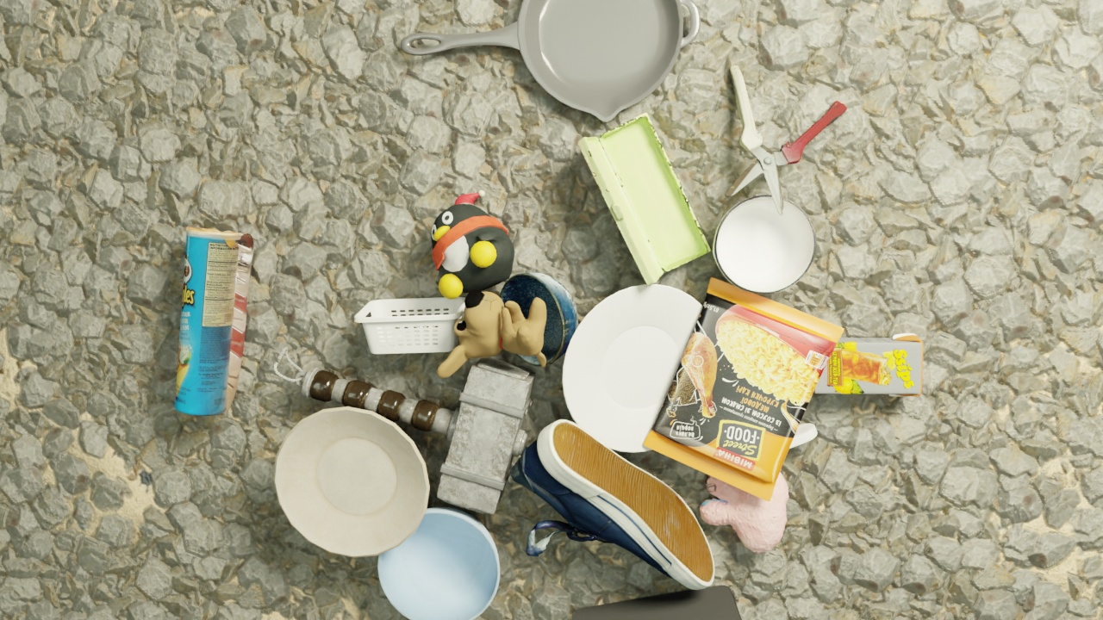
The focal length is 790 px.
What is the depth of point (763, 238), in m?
0.901
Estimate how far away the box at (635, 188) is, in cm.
94.3
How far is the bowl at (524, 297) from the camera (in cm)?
95.5
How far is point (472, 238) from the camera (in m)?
0.897
